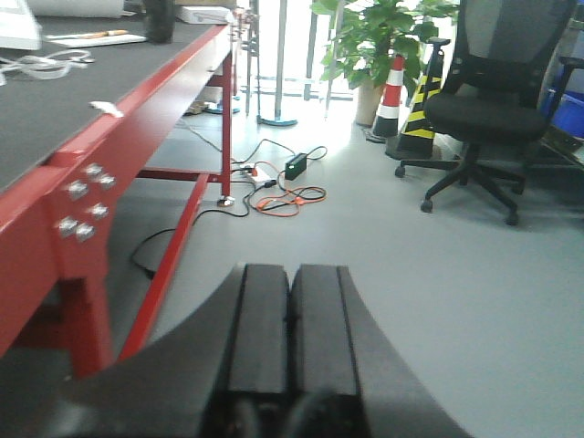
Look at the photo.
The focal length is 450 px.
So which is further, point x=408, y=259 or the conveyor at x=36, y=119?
point x=408, y=259
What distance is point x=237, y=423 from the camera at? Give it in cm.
7.3 centimeters
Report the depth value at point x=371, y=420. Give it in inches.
2.6 inches
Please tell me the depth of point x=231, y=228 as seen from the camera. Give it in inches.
75.9 inches
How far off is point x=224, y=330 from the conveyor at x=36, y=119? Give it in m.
0.562 meters
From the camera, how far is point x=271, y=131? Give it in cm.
320.6 centimeters
